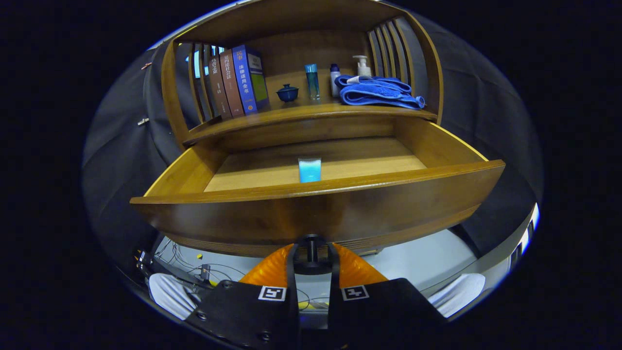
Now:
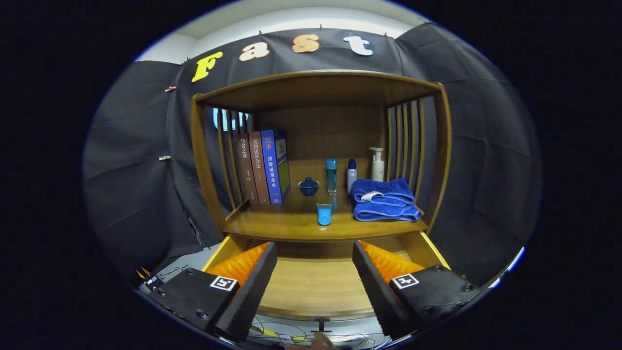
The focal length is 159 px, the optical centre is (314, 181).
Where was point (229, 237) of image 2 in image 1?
[191, 148]
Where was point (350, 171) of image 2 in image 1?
[333, 74]
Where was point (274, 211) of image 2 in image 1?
[247, 115]
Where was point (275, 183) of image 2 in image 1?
[248, 89]
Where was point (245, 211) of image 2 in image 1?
[215, 124]
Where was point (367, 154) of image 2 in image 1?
[351, 65]
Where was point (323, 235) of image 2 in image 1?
[304, 116]
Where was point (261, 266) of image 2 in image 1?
on the gripper
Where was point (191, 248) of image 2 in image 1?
hidden
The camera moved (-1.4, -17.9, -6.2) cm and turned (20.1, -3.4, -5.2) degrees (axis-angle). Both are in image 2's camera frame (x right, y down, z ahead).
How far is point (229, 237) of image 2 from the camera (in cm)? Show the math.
Match in image 1: (191, 148)
Lens distortion: too large to triangulate
Estimated depth ≈ 34.9 cm
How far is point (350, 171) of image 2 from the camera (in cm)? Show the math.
Match in image 1: (333, 74)
Lens distortion: too large to triangulate
Estimated depth ≈ 53.9 cm
